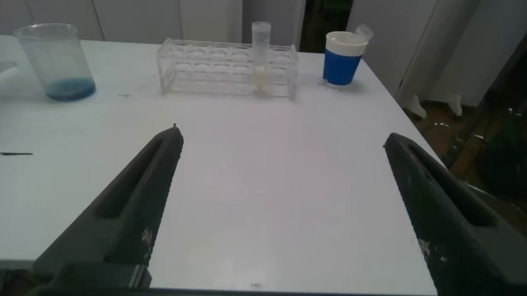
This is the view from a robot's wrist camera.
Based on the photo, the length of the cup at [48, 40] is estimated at 12.0 centimeters.
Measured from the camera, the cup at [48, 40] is 37.9 centimeters away.
